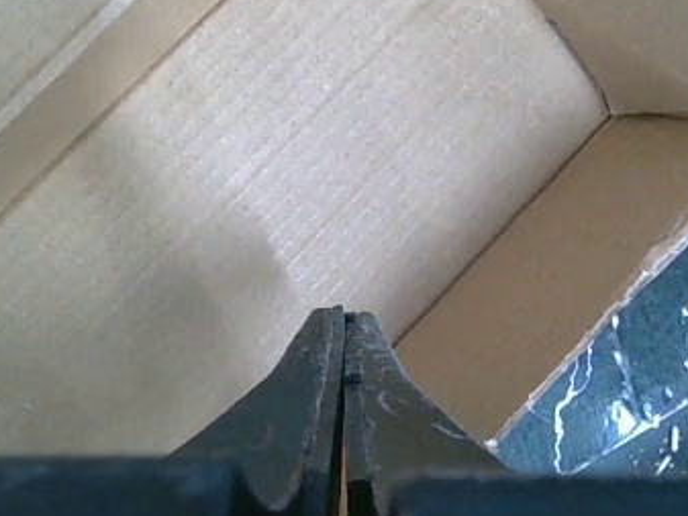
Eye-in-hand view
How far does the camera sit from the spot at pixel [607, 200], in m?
approx. 0.183 meters
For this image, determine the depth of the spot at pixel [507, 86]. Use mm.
approx. 195 millimeters
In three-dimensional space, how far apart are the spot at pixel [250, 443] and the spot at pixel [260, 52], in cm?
approx. 11.2 centimeters
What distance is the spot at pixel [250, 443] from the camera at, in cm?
approx. 8.5 centimeters
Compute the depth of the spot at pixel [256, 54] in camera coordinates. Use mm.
approx. 175 millimeters
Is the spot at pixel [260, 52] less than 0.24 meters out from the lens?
yes
